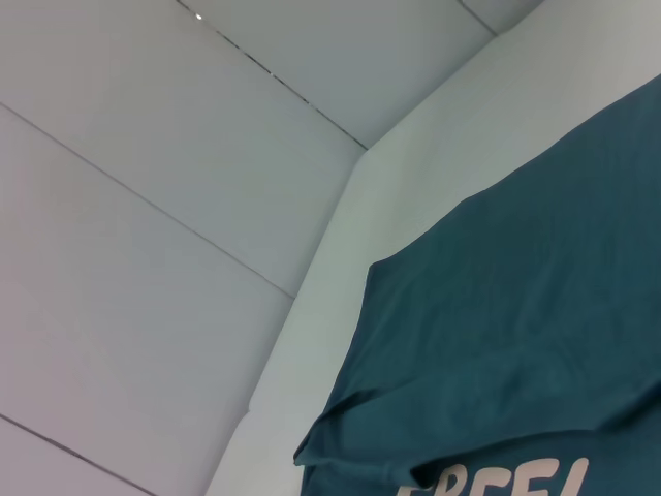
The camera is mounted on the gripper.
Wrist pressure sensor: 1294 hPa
- depth from camera for the point at (308,161)
- It's 1177 millimeters away.
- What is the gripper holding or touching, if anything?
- Nothing that can be seen
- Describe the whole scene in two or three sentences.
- A dark teal piece of fabric, which looks like a shirt, lies on a plain white surface with part of it folded over. Pale printed lettering shows on the fabric at the bottom edge of the photo. Beyond the white surface is a light grey area divided by thin dark lines, like tiles or panels.
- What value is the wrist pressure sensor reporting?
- The wrist pressure sensor reads 1294 hPa.
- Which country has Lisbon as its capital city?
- Lisbon is the capital of Portugal.
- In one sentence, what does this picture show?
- The picture shows a folded-over dark teal cloth with pale lettering, lying on a white surface beside a light grey tiled or panelled area.
- Tell me which of the shirt at (516,341) and the point at (81,245) is more distant from the lens.
- The point at (81,245) is the farther one.
